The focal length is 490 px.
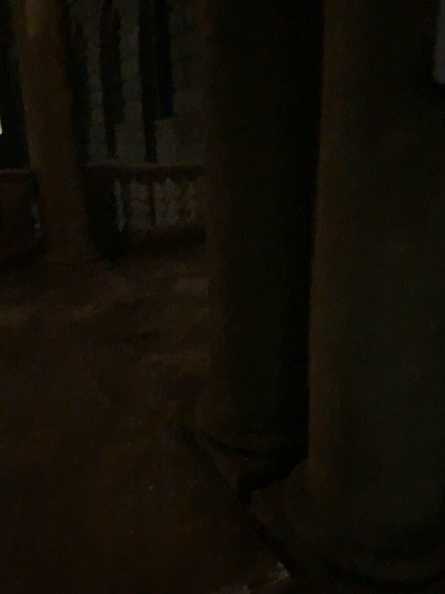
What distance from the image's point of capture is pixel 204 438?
80.7 inches

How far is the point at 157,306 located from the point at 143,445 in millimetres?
1983

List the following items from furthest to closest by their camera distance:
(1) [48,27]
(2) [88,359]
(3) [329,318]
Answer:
1. (1) [48,27]
2. (2) [88,359]
3. (3) [329,318]

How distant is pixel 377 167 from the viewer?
112 centimetres

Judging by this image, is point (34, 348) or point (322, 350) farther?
point (34, 348)

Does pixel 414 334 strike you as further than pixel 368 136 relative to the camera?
Yes

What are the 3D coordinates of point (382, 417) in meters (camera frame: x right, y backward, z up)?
(0.42, -1.29, -0.33)

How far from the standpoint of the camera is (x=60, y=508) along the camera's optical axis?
183cm

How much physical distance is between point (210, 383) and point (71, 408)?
0.91 metres

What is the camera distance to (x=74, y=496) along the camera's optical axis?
189 centimetres

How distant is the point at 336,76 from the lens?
1136mm

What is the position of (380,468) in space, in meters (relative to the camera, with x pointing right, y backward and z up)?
(0.43, -1.33, -0.48)

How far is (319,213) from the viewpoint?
127cm

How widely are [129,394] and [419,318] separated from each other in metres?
1.83

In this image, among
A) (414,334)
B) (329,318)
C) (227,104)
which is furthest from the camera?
(227,104)

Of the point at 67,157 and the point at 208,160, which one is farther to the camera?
the point at 67,157

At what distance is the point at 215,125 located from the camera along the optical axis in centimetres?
168

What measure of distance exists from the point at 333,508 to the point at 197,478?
0.72 metres

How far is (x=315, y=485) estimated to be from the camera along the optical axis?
1487 millimetres

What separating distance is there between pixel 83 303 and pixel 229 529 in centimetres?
285

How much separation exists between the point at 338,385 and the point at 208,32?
120 cm

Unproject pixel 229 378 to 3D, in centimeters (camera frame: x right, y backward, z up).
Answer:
(3, -193, -34)

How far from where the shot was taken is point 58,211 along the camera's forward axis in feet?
15.9
